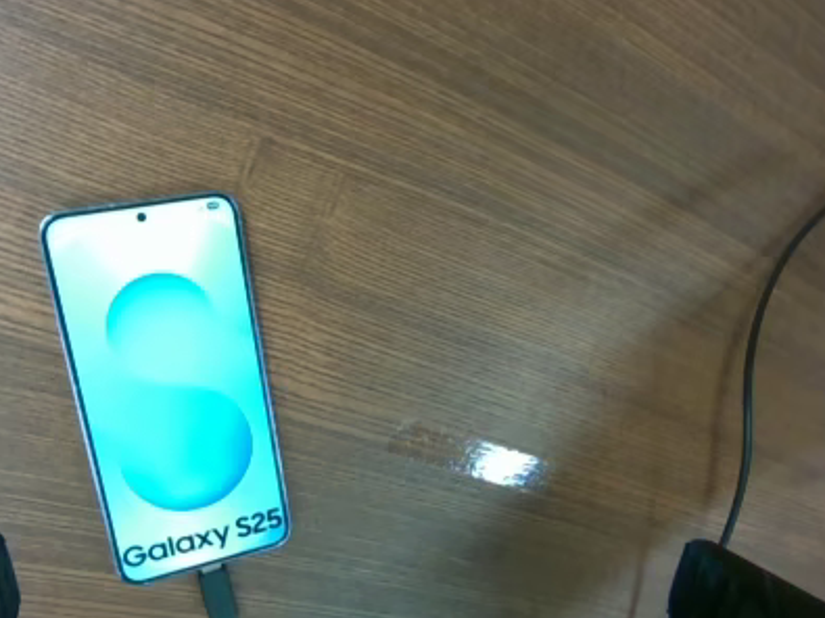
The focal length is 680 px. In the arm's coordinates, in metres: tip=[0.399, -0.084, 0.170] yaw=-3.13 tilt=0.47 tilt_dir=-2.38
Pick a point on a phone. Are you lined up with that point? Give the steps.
Phone: pixel (149, 259)
Going straight down, the gripper lands at: (194, 359)
Offset right in the image ~ -0.016 m
Offset up in the image ~ 0.037 m
Image right, in the arm's axes = (cos(yaw), sin(yaw)) = (cos(-3.13), sin(-3.13)) = (-1.000, -0.012)
Image up, in the arm's axes = (-sin(yaw), cos(yaw)) = (0.012, -1.000)
Move = offset right * image right + offset up * image up = -0.016 * (-1.000, -0.012) + 0.037 * (0.012, -1.000) = (0.016, -0.037) m
Target = tip + move = (0.399, -0.084) + (0.016, -0.037) = (0.415, -0.121) m
Distance to move = sqrt(0.016**2 + (-0.037)**2) = 0.040 m
Lined up (within 0.02 m)? 0.040 >= 0.02, so no
